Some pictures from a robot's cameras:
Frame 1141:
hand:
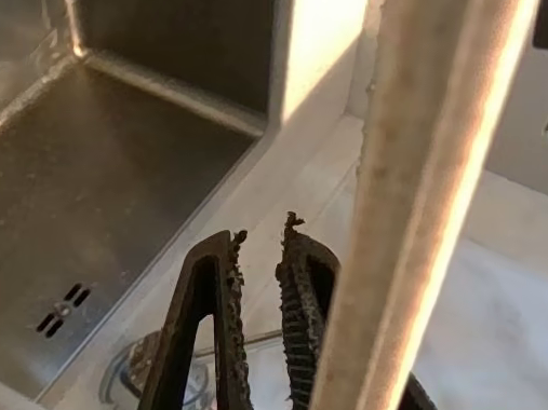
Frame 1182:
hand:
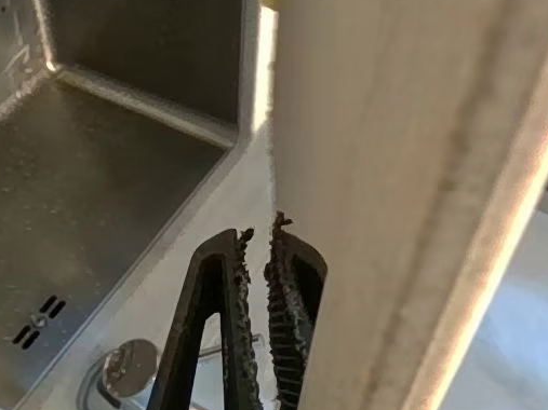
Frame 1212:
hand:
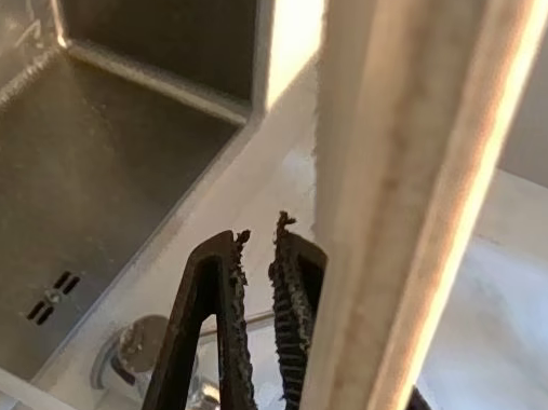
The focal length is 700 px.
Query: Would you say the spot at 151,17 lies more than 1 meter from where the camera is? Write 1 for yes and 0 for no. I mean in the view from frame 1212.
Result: 0
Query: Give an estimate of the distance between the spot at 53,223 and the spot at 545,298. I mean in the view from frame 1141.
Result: 0.457 meters.
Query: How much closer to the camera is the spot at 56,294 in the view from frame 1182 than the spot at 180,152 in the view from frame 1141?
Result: 0.092 meters.
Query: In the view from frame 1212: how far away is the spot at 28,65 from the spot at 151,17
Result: 0.126 meters.
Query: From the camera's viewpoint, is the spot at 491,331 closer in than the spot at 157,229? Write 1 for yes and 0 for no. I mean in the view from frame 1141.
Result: 0
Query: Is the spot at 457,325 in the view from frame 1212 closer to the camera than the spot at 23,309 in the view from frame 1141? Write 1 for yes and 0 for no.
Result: 0
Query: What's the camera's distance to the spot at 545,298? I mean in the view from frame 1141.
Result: 0.682 meters.
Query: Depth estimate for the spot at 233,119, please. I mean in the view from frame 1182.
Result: 0.640 meters.
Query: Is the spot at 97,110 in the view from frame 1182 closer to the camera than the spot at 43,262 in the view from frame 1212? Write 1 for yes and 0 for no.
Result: 0
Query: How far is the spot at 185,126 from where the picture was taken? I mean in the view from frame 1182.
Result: 0.653 meters.
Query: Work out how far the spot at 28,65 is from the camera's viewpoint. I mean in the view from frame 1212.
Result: 0.642 meters.
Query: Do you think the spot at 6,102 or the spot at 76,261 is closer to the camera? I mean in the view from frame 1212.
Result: The spot at 76,261.
